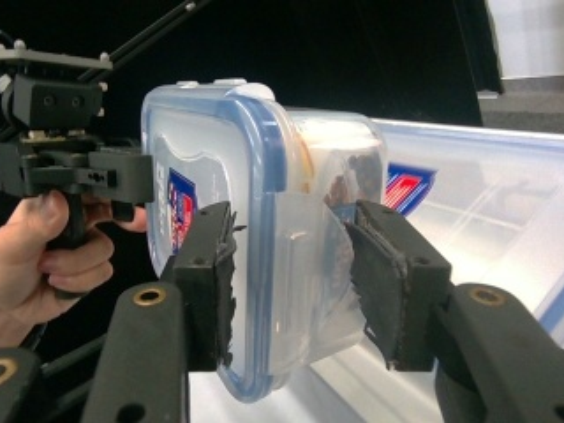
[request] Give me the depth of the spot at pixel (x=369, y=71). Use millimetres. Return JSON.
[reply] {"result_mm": 1409}
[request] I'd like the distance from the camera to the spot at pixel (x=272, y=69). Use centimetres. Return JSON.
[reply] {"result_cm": 134.2}
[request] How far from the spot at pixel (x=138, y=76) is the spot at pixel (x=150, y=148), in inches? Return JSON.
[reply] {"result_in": 40.1}
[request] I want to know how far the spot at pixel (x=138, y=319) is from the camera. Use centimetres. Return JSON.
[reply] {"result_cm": 6.0}
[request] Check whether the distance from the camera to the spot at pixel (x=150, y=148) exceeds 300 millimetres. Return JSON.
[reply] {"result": false}
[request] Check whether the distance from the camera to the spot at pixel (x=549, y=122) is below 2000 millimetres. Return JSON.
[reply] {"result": true}
